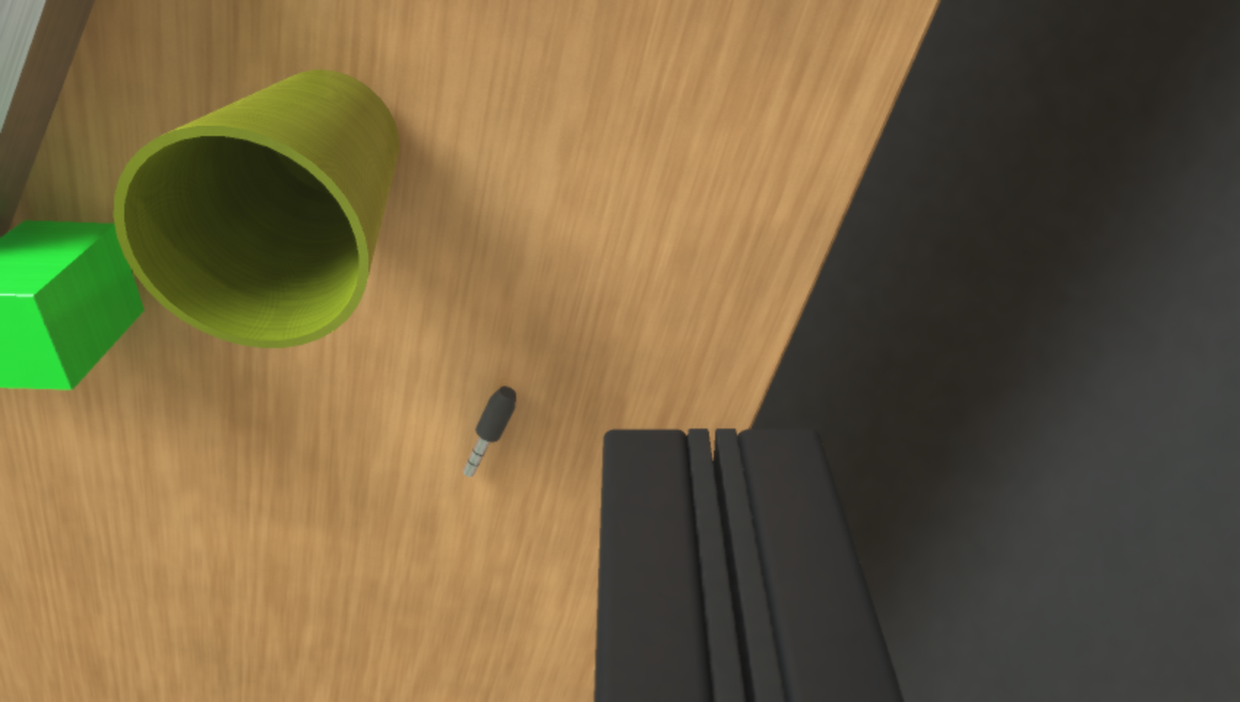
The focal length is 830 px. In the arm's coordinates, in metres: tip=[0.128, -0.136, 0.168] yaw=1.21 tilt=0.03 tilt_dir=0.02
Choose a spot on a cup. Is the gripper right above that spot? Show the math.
Cup: at (262, 211)
Where the gripper would land: (645, 17)
Error right in the image ≈ -0.146 m
Error up in the image ≈ -0.061 m
Image right, in the arm's axes = (cos(yaw), sin(yaw)) = (cos(1.21), sin(1.21)) = (0.353, 0.936)
Image up, in the arm's axes = (-sin(yaw), cos(yaw)) = (-0.936, 0.353)
Move = error right × image right + error up × image up = -0.146 × (0.353, 0.936) + (-0.061) × (-0.936, 0.353) = (0.006, -0.158) m
Goal = tip + move = (0.128, -0.136) + (0.006, -0.158) = (0.134, -0.294) m
Distance to move = √(0.006² + (-0.158)²) = 0.158 m
Lined up (within 0.02 m)? 0.158 ≥ 0.02, so no
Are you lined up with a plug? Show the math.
Plug: at (492, 424)
Where the gripper would land: (645, 17)
Error right in the image ≈ -0.073 m
Error up in the image ≈ -0.184 m
Image right, in the arm's axes = (cos(yaw), sin(yaw)) = (cos(1.21), sin(1.21)) = (0.353, 0.936)
Image up, in the arm's axes = (-sin(yaw), cos(yaw)) = (-0.936, 0.353)
Move = error right × image right + error up × image up = -0.073 × (0.353, 0.936) + (-0.184) × (-0.936, 0.353) = (0.146, -0.133) m
Goal = tip + move = (0.128, -0.136) + (0.146, -0.133) = (0.274, -0.269) m
Distance to move = √(0.146² + (-0.133)²) = 0.197 m
Lined up (within 0.02 m)? 0.197 ≥ 0.02, so no
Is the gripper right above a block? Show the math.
Block: at (62, 302)
Where the gripper would land: (645, 17)
Error right in the image ≈ -0.226 m
Error up in the image ≈ -0.092 m
Image right, in the arm's axes = (cos(yaw), sin(yaw)) = (cos(1.21), sin(1.21)) = (0.353, 0.936)
Image up, in the arm's axes = (-sin(yaw), cos(yaw)) = (-0.936, 0.353)
Move = error right × image right + error up × image up = -0.226 × (0.353, 0.936) + (-0.092) × (-0.936, 0.353) = (0.006, -0.244) m
Goal = tip + move = (0.128, -0.136) + (0.006, -0.244) = (0.134, -0.380) m
Distance to move = √(0.006² + (-0.244)²) = 0.244 m
Lined up (within 0.02 m)? 0.244 ≥ 0.02, so no
